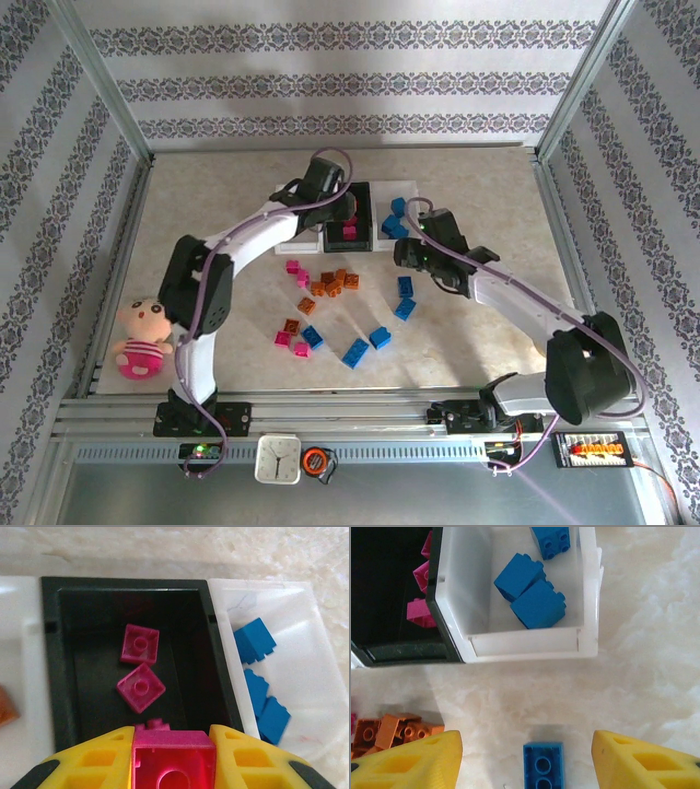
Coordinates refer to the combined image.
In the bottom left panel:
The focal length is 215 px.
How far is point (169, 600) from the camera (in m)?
0.174
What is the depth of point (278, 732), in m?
0.215
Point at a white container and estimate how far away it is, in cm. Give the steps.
Pixel: (305, 658)
Edges: (262, 581), (308, 760)
Span in the image = sqrt((308 - 262)^2 + (760 - 581)^2) = 185 px
Actual span ≈ 18.7 cm
Distance from the camera = focal length * actual span / span in the image = 215 * 18.7 / 185 = 21.7 cm
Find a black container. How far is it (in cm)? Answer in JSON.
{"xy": [50, 663], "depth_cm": 12.2}
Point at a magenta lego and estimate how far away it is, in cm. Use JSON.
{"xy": [163, 752], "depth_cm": 7.0}
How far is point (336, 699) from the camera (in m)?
0.197
